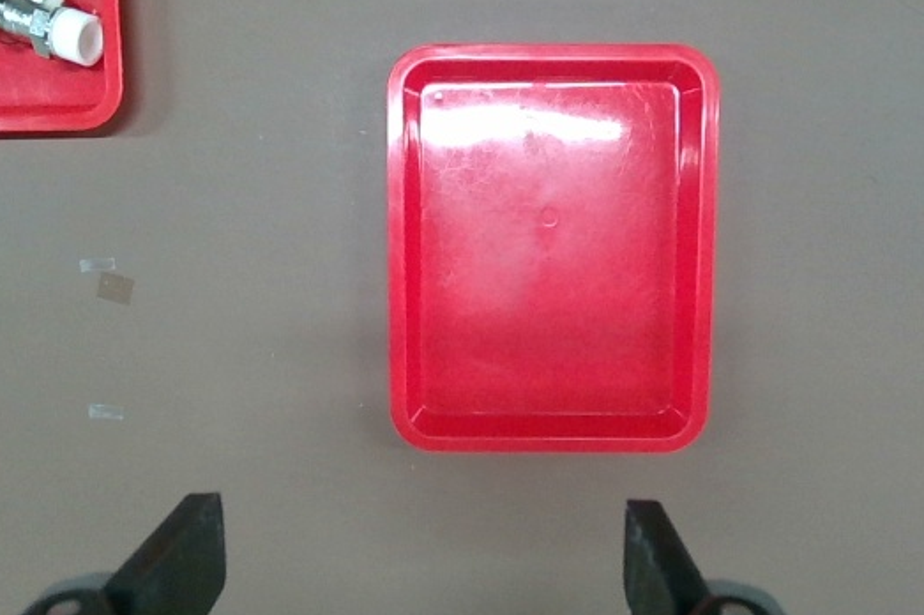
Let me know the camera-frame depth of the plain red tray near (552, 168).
574 millimeters.
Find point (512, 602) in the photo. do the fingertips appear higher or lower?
Higher.
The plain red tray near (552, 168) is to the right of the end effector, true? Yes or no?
Yes.
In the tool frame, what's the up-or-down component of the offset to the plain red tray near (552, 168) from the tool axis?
Up: 91 millimeters.
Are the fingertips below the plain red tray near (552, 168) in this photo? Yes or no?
Yes.
